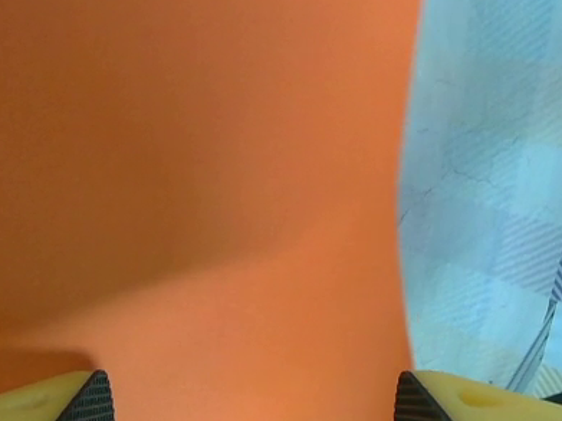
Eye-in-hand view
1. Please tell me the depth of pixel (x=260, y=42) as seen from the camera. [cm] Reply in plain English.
Measured from the camera, pixel (x=260, y=42) is 11.0 cm away.
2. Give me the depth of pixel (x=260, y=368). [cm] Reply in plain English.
Pixel (x=260, y=368) appears at a camera distance of 14.3 cm.
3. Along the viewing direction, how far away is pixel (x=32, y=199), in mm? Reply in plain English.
In camera coordinates, pixel (x=32, y=199) has a depth of 78 mm.
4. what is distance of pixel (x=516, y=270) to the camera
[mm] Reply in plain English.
From where the picture was taken, pixel (x=516, y=270) is about 412 mm away.
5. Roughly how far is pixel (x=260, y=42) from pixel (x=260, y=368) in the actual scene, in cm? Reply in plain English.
From pixel (x=260, y=42) to pixel (x=260, y=368) it is 8.0 cm.
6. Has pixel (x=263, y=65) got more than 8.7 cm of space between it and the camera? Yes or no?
Yes.
